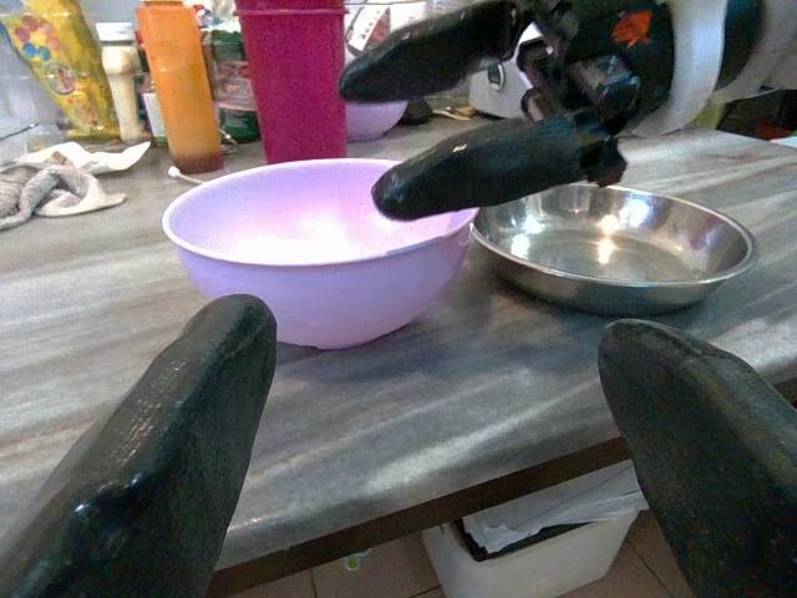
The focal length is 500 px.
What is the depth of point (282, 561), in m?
0.17
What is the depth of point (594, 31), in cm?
14.4
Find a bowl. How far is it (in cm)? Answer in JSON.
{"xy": [294, 236], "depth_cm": 28.6}
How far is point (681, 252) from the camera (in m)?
0.30
